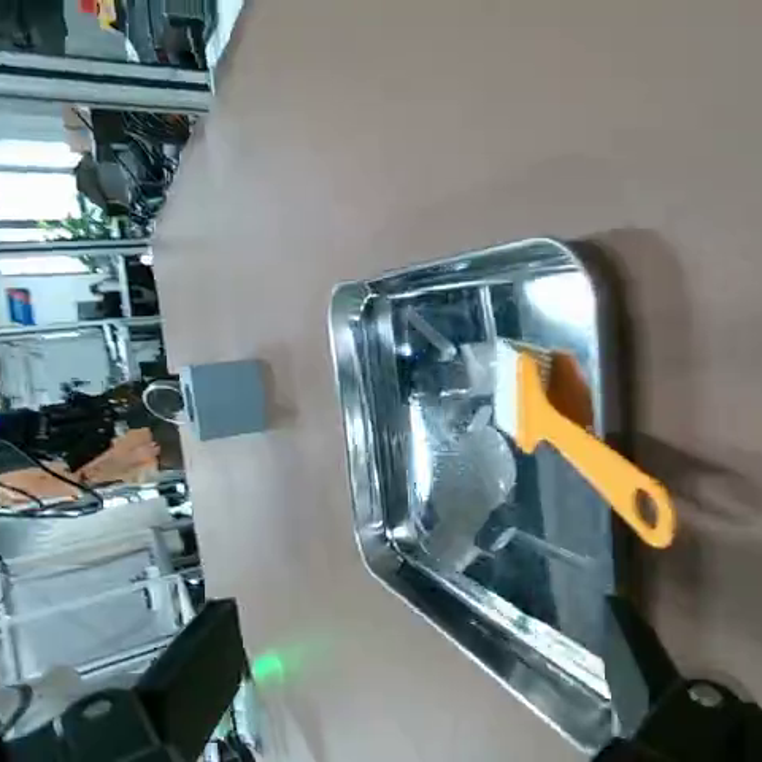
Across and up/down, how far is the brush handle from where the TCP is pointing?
right 5.7 centimetres, then up 2.1 centimetres

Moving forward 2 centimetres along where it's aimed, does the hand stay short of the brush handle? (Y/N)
Y

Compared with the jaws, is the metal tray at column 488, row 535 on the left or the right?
right

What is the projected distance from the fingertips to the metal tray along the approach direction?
approximately 17.0 centimetres

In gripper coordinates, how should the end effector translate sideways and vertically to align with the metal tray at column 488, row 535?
right 2.2 centimetres, then down 4.7 centimetres

